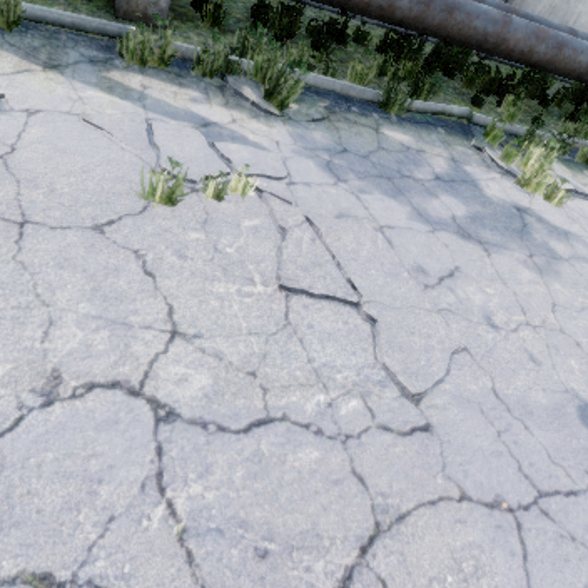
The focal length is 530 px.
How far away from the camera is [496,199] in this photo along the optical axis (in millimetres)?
5587

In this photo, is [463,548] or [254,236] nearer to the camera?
[463,548]

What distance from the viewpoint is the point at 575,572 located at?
104 inches

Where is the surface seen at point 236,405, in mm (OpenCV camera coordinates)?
(-280, 543, 2720)

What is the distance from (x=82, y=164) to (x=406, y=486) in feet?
9.69

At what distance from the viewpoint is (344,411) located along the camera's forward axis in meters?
2.90

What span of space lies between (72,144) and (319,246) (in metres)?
1.94

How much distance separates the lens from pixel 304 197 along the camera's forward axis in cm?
437

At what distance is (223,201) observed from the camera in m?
3.96

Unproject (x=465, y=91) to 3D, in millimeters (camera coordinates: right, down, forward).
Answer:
(2788, -3308, 8353)

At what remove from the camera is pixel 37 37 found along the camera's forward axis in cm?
494

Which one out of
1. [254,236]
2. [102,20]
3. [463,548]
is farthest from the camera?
[102,20]

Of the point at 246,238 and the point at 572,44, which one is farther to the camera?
the point at 572,44

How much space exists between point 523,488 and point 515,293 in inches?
73.5

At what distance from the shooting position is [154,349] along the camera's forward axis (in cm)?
281

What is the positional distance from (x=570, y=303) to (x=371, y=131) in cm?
279

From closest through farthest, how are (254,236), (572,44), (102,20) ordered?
1. (254,236)
2. (102,20)
3. (572,44)

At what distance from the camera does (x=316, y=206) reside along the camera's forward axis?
4.33 metres

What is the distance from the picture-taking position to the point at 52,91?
4.34 m

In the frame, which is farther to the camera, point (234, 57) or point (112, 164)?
point (234, 57)

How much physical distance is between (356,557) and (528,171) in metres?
4.98

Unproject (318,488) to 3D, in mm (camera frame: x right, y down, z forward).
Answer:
(119, 889, 2532)

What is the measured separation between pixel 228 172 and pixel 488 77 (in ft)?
20.2
